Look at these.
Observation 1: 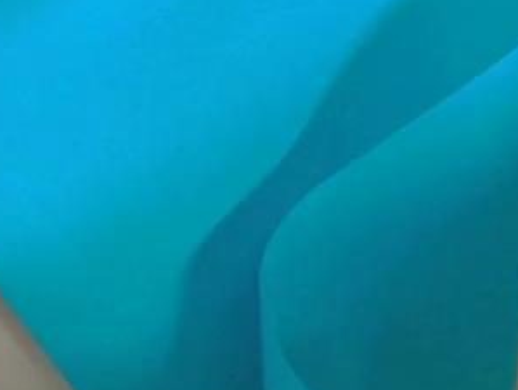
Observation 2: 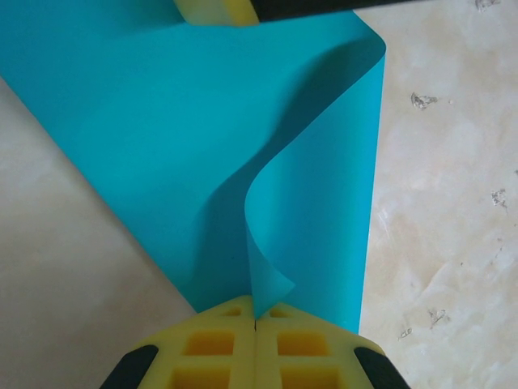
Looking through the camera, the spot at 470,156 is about 12 centimetres away.
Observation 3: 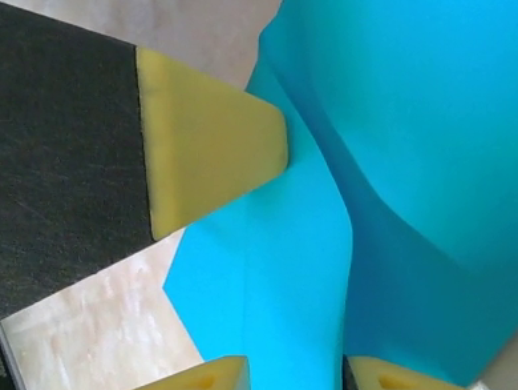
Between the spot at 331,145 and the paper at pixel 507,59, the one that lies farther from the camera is the spot at 331,145.
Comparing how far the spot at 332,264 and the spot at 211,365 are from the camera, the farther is the spot at 332,264.
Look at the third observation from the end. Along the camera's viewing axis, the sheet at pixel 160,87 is 9 centimetres out.
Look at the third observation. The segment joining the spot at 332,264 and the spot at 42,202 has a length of 6 centimetres.
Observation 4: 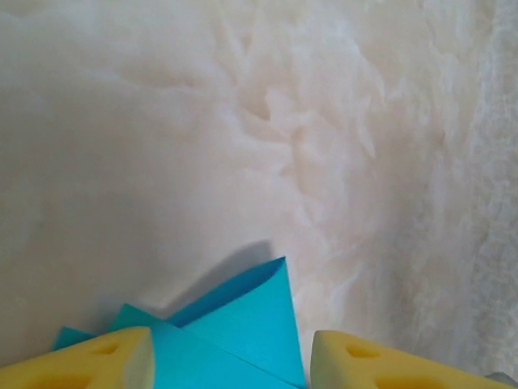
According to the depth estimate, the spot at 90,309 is 9 centimetres from the camera.
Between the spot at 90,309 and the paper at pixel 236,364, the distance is 5 centimetres.
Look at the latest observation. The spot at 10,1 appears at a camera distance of 7 centimetres.
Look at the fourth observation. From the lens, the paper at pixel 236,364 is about 12 centimetres away.
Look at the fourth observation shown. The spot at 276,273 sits 13 centimetres from the camera.
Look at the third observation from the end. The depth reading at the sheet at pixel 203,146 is 9 centimetres.
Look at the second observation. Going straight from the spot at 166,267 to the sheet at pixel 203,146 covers 3 centimetres.
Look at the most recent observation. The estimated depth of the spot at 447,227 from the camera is 26 centimetres.
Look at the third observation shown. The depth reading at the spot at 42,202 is 9 centimetres.
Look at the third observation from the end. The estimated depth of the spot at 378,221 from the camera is 11 centimetres.
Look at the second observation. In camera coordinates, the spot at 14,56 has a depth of 7 centimetres.
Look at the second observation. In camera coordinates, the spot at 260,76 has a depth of 9 centimetres.
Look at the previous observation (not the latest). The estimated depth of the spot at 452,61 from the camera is 10 centimetres.
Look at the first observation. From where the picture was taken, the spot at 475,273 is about 10 centimetres away.
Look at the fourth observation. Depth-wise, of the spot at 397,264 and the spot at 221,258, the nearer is the spot at 221,258.
